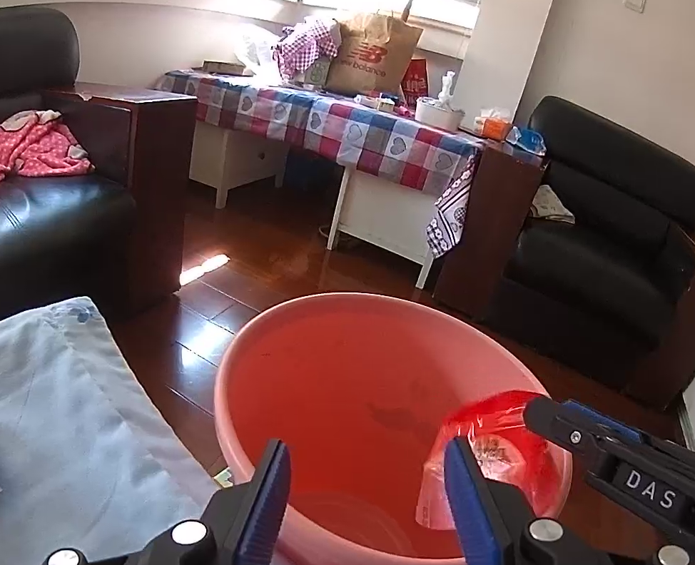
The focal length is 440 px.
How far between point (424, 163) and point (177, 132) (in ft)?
2.327

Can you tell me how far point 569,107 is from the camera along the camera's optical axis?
145.6 cm

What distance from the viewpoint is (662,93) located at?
134.0cm

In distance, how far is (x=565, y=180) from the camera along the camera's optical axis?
4.695 ft

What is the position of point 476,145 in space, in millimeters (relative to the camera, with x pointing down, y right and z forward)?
(-409, 369, 1213)

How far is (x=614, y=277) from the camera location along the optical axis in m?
1.087

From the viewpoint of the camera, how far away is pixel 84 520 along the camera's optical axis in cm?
16.7

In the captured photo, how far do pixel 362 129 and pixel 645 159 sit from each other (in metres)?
1.061

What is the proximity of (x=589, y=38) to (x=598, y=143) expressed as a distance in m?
0.492

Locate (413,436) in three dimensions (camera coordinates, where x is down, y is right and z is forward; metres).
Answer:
(0.136, 0.058, 0.371)

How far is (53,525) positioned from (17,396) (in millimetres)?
96

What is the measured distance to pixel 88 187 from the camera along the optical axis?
0.810 metres

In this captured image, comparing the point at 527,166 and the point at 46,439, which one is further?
the point at 527,166

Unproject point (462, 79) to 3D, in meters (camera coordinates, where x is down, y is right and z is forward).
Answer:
(-0.837, 0.447, 1.614)

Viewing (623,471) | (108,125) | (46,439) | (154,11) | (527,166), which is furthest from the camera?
(154,11)

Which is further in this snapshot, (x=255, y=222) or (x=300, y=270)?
(x=255, y=222)

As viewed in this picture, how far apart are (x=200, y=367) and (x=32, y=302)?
40.8cm

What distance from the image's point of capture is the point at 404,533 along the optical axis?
36.9 centimetres

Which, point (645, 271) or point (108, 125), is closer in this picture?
point (108, 125)

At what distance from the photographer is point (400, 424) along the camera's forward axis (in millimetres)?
375

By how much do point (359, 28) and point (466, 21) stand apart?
18.86 inches

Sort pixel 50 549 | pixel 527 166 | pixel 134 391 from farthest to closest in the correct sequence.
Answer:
pixel 527 166 → pixel 134 391 → pixel 50 549

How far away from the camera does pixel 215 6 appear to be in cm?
152.9
